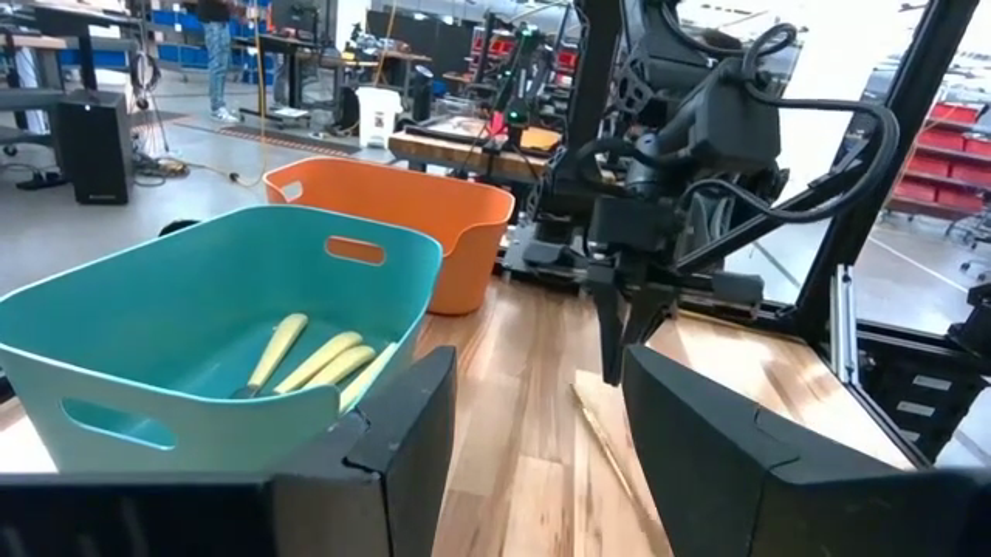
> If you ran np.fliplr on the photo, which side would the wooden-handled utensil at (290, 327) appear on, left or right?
right
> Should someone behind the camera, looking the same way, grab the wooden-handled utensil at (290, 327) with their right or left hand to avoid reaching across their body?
left
